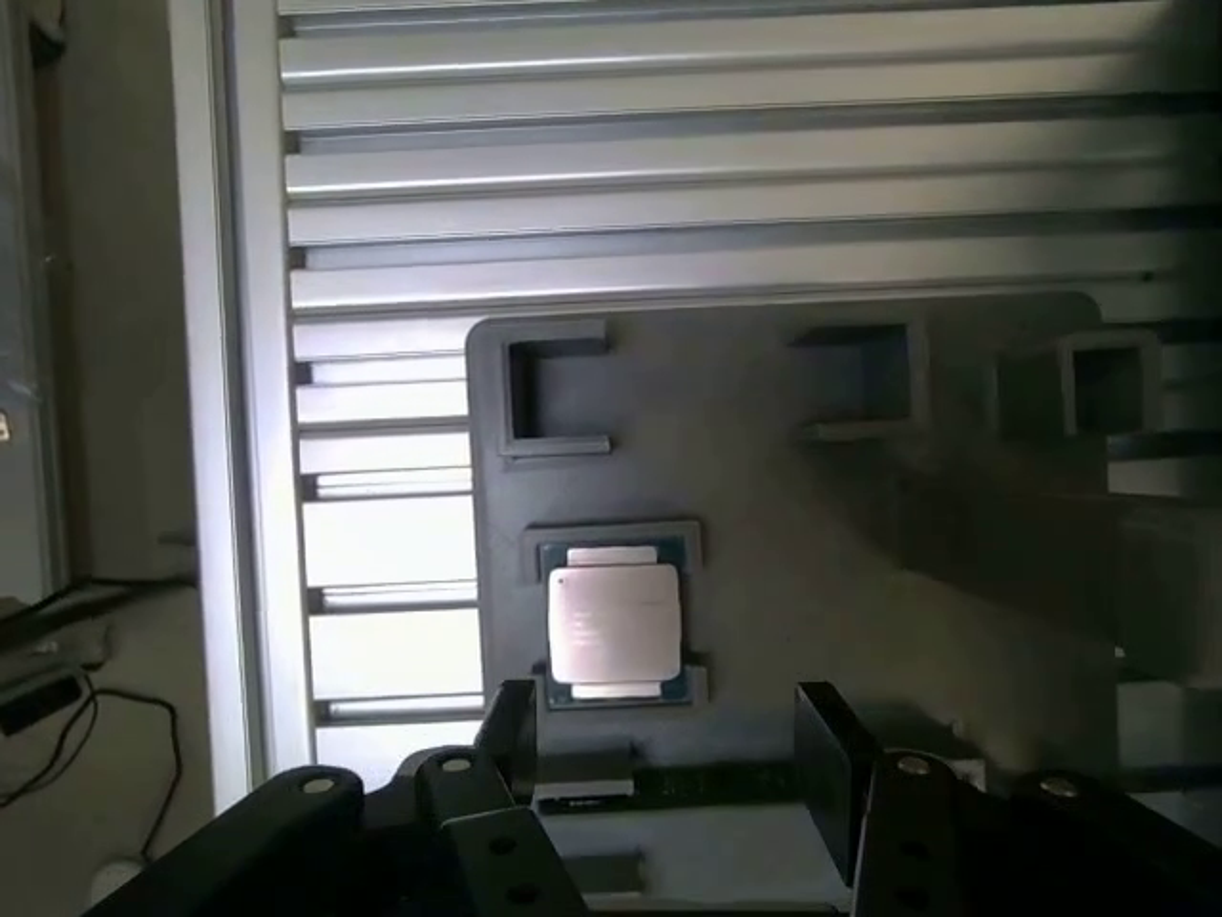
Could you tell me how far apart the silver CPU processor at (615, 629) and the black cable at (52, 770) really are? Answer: 1242 millimeters
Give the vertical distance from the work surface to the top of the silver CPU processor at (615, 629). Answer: 18 millimeters
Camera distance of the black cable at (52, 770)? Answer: 1085 millimeters
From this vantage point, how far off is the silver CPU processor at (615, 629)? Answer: 237 millimeters
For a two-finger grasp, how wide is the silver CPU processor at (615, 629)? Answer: 41 millimeters
